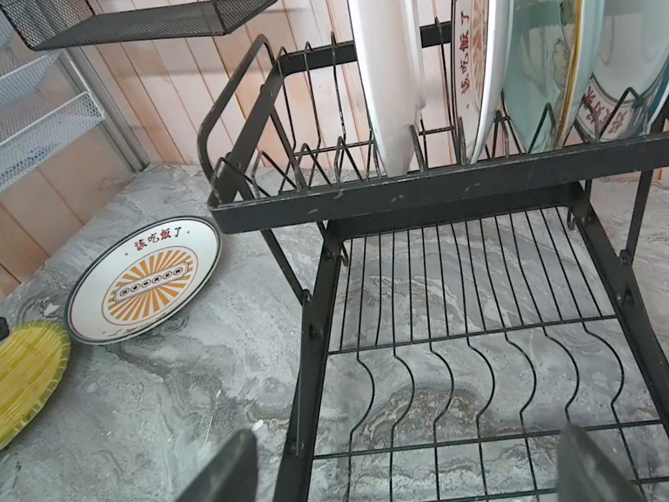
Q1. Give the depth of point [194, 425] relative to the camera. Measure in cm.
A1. About 46.7 cm.

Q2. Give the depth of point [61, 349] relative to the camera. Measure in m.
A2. About 0.568 m.

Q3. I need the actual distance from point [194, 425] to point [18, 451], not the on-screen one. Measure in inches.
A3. About 7.5 in.

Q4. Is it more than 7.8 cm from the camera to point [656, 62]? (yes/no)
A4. Yes.

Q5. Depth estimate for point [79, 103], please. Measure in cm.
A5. About 71.2 cm.

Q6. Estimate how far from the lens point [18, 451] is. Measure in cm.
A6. About 51.8 cm.

